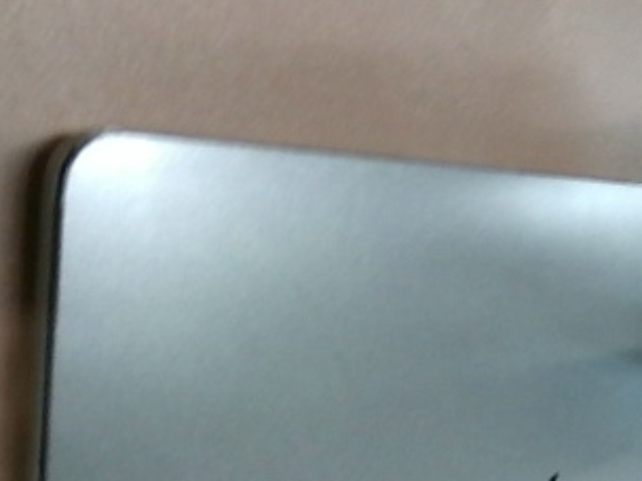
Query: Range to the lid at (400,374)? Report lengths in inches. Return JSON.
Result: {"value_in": 7.9}
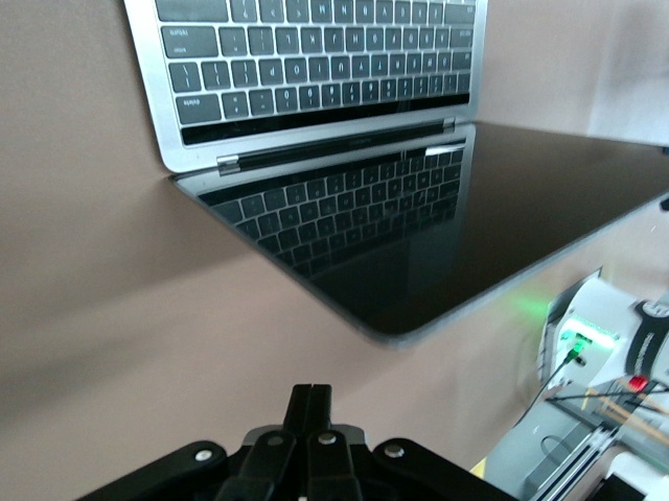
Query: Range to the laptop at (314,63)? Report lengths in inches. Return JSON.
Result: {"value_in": 11.1}
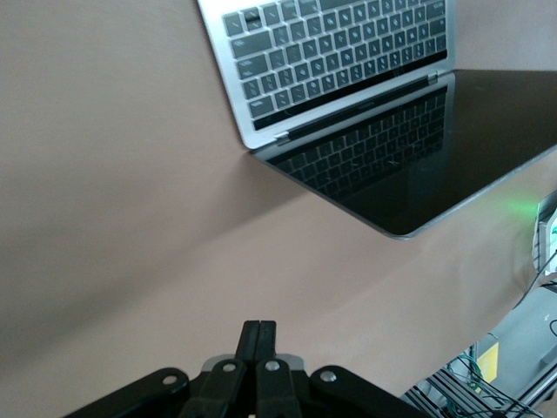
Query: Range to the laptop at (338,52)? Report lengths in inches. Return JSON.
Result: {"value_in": 13.7}
